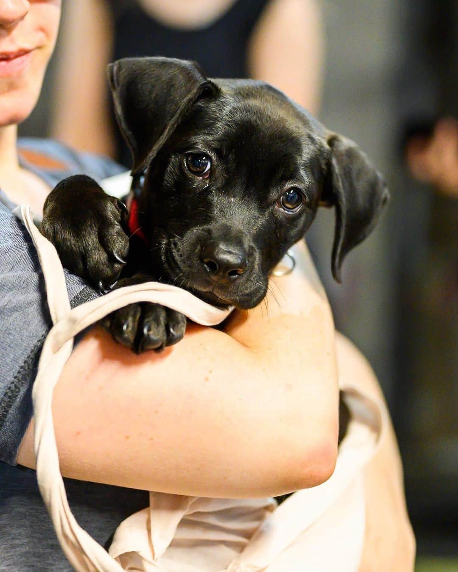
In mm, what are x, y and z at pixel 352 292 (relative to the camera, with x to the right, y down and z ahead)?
(735, 37, 3381)

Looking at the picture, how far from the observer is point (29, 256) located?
90 centimetres

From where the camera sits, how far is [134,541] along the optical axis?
933mm

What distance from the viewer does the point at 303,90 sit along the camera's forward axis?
292 centimetres

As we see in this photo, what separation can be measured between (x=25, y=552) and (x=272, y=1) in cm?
261

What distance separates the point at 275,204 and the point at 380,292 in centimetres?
225

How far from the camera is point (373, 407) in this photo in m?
1.24

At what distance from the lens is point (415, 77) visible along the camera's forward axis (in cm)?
330

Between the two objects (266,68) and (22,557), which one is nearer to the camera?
(22,557)

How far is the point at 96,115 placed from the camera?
2.86m

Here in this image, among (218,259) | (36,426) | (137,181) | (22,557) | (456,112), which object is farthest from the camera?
(456,112)

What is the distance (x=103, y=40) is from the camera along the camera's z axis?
284 cm

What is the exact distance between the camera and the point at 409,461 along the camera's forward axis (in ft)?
11.1

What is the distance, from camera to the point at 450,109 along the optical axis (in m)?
3.24

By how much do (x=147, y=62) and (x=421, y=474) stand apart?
9.55 ft

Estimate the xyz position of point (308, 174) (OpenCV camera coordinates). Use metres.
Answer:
(0.19, -0.27, 1.37)

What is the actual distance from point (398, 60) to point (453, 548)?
9.10ft

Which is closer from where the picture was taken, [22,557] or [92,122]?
[22,557]

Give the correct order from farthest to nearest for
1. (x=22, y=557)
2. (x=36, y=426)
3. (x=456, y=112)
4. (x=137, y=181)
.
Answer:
(x=456, y=112) → (x=137, y=181) → (x=22, y=557) → (x=36, y=426)

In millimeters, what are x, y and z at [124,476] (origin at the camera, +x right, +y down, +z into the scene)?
(-158, 288, 854)

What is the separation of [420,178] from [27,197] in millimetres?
2536

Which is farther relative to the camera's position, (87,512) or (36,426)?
(87,512)

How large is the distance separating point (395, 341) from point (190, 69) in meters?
2.58
